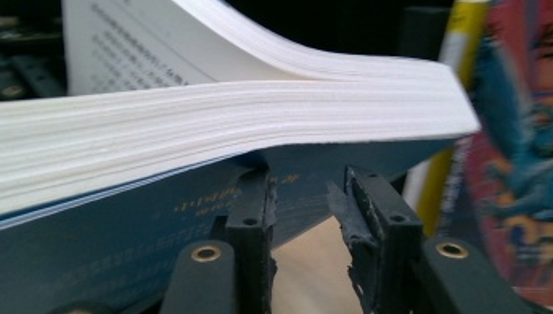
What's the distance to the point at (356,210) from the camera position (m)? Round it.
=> 0.10 meters.
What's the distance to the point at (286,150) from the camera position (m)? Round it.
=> 0.10 meters.
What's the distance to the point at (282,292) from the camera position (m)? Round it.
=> 0.29 meters.
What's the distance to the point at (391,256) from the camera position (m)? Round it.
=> 0.07 meters.
